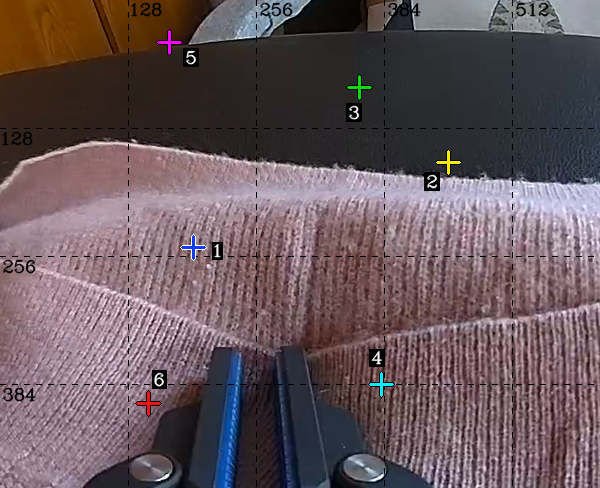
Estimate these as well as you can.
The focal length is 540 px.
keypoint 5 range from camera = 1.192 meters
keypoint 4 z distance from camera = 0.106 meters
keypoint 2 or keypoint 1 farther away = Keypoint 2
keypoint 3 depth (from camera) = 0.301 meters
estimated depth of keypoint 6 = 0.116 meters
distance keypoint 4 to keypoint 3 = 0.229 meters
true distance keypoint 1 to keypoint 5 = 1.191 meters
